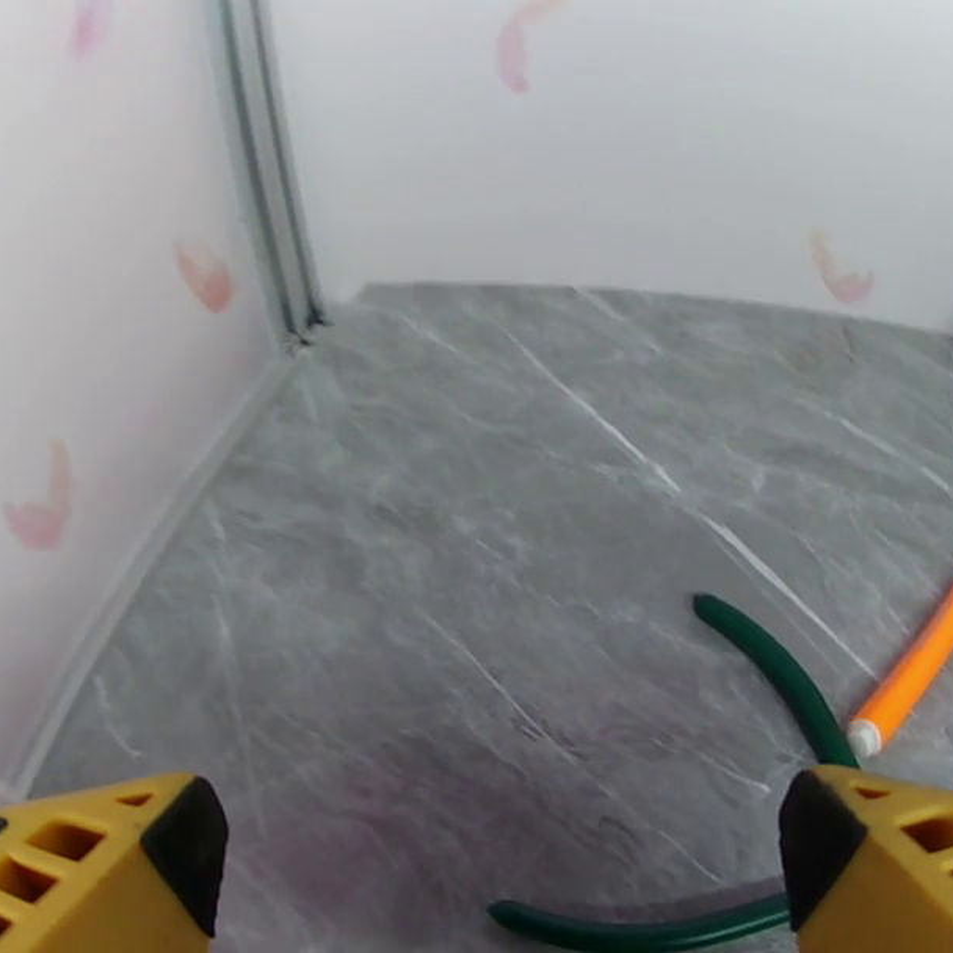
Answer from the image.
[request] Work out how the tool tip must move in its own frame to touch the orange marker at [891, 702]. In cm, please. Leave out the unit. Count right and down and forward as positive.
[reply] [13, 7, 8]
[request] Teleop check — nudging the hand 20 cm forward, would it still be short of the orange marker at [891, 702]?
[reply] No.
